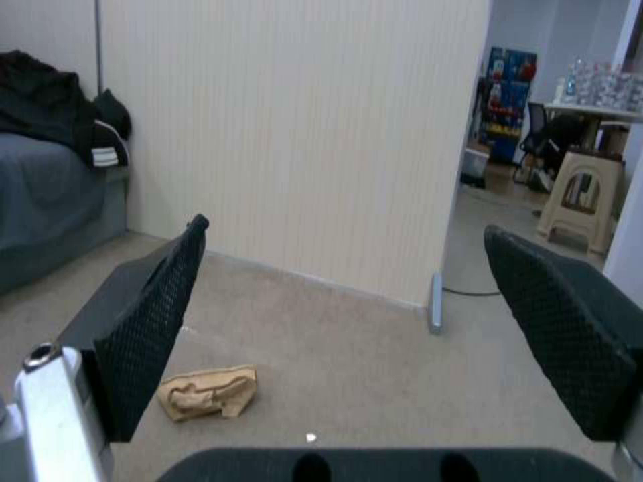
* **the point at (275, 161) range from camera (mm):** 1147
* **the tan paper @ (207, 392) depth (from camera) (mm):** 636
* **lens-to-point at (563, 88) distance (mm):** 2795
